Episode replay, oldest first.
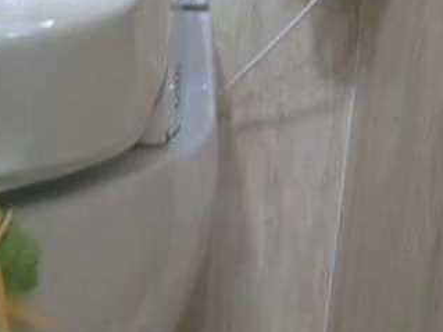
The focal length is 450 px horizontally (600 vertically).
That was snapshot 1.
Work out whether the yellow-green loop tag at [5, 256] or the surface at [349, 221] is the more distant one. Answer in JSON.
{"answer": "surface at [349, 221]"}

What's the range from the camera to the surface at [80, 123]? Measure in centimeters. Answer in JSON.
{"answer_cm": 26.8}

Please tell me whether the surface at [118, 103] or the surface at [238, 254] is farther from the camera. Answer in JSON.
{"answer": "surface at [238, 254]"}

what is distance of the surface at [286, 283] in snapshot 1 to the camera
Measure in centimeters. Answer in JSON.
{"answer_cm": 79.8}

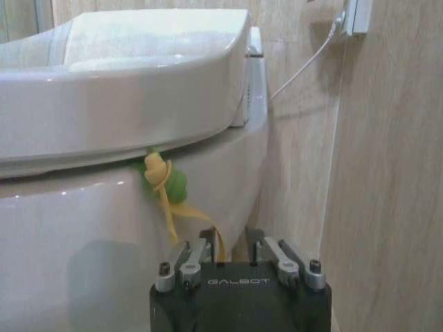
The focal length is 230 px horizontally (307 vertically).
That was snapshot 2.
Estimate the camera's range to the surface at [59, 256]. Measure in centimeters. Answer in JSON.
{"answer_cm": 17.6}

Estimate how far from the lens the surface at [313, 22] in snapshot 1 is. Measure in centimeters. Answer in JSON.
{"answer_cm": 80.3}

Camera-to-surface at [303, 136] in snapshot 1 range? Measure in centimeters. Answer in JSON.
{"answer_cm": 79.9}

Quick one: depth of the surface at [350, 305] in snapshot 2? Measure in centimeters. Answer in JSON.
{"answer_cm": 50.8}

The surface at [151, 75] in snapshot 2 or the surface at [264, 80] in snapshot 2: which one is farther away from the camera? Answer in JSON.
{"answer": "surface at [264, 80] in snapshot 2"}

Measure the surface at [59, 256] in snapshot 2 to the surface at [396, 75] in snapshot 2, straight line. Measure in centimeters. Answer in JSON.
{"answer_cm": 55.0}

